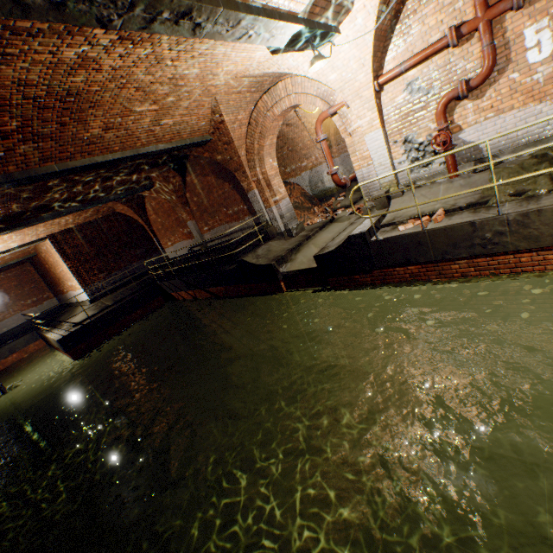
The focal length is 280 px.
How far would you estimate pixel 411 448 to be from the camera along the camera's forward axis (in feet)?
22.5

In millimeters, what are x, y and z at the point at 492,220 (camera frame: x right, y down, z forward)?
(3831, -990, 4914)

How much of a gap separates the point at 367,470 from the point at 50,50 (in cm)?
998

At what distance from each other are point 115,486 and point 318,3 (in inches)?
599

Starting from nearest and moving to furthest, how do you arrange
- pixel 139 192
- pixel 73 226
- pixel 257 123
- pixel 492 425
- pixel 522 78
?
pixel 522 78
pixel 492 425
pixel 257 123
pixel 139 192
pixel 73 226

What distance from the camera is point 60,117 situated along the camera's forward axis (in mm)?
5164

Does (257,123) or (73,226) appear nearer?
(257,123)

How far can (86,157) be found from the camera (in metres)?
6.69

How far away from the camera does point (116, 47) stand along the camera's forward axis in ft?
12.8

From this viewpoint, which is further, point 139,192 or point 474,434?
point 139,192

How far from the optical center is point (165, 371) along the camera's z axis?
14.9 m

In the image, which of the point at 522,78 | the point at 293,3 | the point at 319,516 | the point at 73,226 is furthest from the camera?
the point at 73,226

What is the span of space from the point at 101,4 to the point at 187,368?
1493cm

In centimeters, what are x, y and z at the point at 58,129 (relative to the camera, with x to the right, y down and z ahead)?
(-428, -289, 542)

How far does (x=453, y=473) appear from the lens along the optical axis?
6.06 metres

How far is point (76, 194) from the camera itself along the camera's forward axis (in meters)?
9.99

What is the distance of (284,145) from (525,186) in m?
11.4

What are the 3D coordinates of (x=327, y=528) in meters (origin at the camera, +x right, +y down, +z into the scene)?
(1.19, 5.81, 6.38)

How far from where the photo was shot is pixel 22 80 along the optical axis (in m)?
3.96

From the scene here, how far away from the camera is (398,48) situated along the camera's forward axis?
20.7 ft

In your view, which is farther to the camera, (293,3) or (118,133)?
(118,133)

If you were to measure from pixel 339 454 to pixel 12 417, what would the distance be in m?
14.3

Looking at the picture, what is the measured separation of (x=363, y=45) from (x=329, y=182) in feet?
27.8
